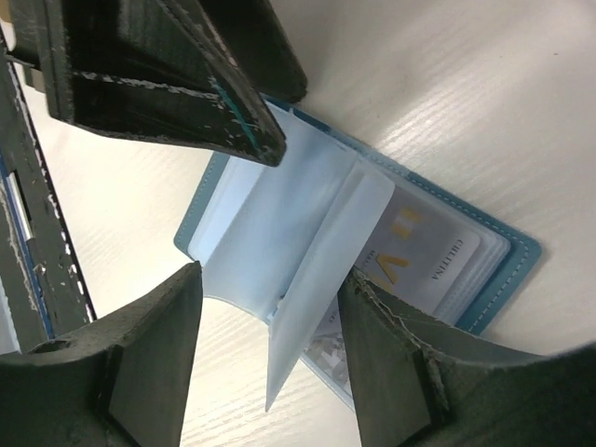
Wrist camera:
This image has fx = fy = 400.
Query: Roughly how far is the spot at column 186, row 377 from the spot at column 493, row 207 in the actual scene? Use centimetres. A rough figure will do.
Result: 13 cm.
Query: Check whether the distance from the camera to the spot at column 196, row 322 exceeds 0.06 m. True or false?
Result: True.
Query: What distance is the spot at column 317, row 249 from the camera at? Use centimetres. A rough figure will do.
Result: 17 cm.
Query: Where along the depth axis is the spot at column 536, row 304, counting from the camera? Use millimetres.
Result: 155 mm.
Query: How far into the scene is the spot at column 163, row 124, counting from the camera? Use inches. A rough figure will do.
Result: 6 in.
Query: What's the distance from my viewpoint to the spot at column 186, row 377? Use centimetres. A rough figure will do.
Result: 12 cm.
